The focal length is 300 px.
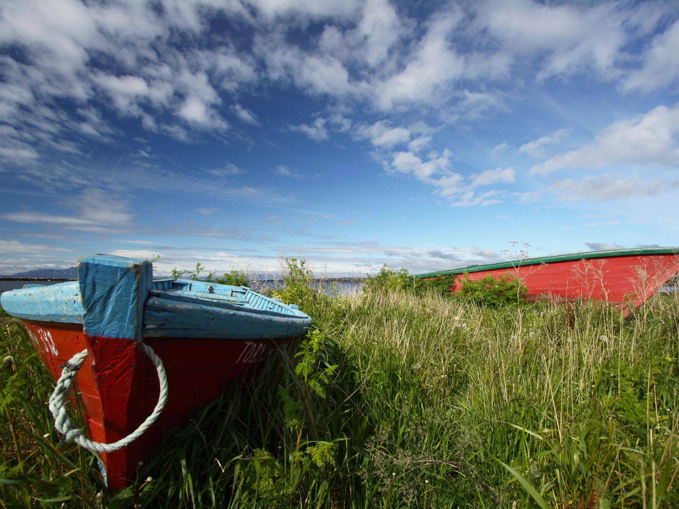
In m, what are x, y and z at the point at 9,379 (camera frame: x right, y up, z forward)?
(-2.45, -0.94, 2.23)

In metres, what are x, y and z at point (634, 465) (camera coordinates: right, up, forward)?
(1.84, -1.32, 1.88)

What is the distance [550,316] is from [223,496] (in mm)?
6007

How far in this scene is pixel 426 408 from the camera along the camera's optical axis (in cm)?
311

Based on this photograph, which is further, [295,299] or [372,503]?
[295,299]

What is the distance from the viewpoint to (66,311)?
186 cm

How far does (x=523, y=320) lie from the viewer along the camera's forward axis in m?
5.91

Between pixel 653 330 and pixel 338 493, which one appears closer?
pixel 338 493

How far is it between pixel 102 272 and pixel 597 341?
16.0ft

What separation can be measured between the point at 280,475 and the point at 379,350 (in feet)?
6.07

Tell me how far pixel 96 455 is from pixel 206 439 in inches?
29.3

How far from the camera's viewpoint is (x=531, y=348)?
152 inches

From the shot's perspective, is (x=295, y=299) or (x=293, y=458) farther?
(x=295, y=299)

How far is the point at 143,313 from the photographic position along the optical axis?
1791 millimetres

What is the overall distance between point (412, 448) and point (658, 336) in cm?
394

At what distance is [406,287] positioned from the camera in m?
11.2

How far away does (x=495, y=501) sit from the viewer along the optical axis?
210 centimetres

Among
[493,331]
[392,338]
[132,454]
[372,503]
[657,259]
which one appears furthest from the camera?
[657,259]

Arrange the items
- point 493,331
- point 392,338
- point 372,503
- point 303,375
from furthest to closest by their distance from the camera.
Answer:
point 493,331
point 392,338
point 303,375
point 372,503

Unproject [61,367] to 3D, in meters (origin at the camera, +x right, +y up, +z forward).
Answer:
(-2.16, -0.89, 2.33)

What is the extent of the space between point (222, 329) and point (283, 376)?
1184 mm

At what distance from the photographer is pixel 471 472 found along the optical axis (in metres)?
2.33

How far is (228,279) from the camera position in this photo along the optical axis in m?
7.29
